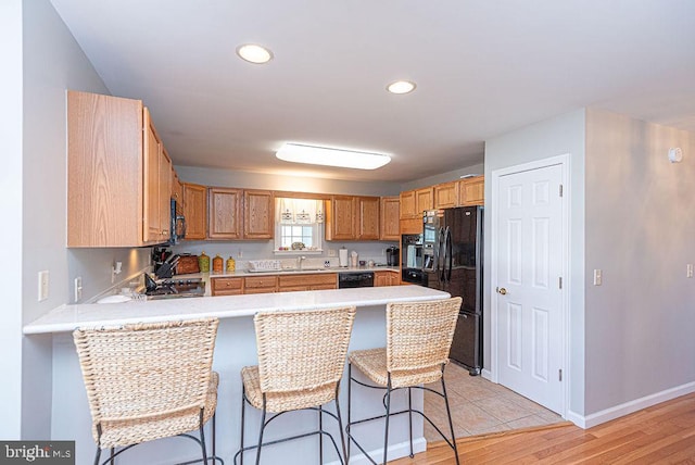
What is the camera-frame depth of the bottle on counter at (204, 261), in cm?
510.5
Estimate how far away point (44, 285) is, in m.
1.449
